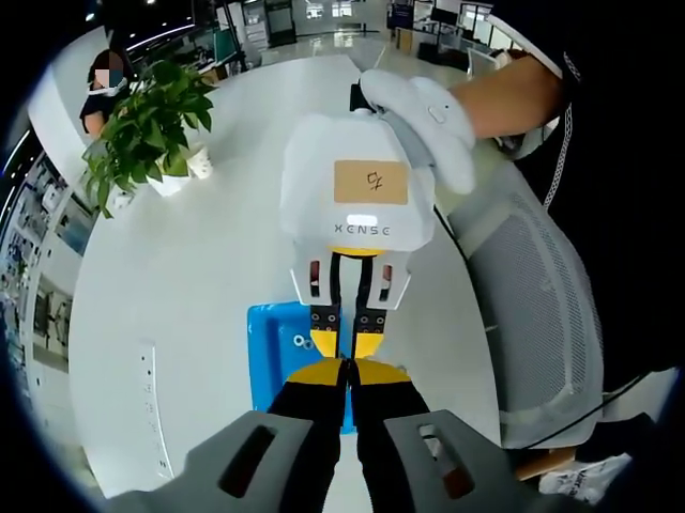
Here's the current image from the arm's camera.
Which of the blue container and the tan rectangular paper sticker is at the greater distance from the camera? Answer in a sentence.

Ranking the blue container and the tan rectangular paper sticker by depth, the farther comes out as the blue container.

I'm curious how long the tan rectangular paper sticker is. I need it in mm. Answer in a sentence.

The span of the tan rectangular paper sticker along its longest direction is 25mm.

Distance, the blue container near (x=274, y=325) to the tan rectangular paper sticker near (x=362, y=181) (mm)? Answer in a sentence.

The blue container near (x=274, y=325) and the tan rectangular paper sticker near (x=362, y=181) sit about 283mm from each other.

